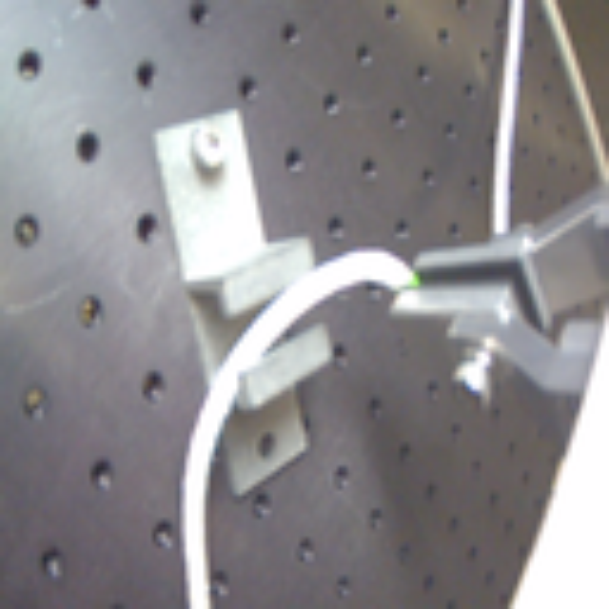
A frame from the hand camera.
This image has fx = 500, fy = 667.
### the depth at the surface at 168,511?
14.3 centimeters

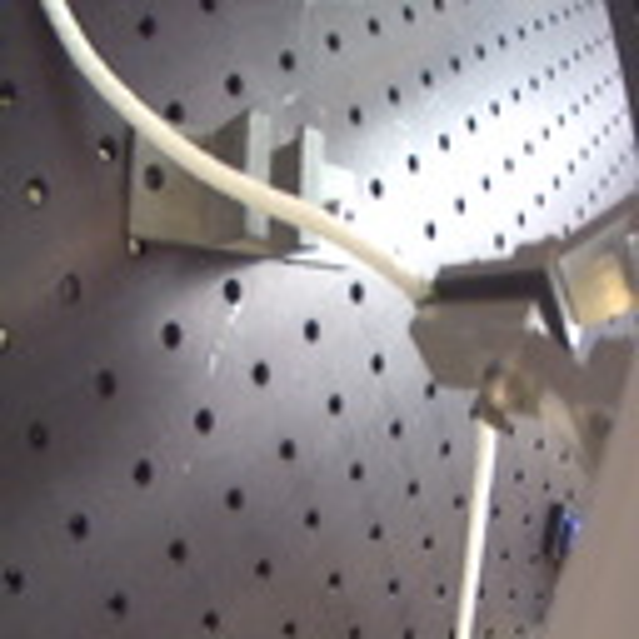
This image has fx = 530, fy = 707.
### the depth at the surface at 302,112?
19.3 centimeters

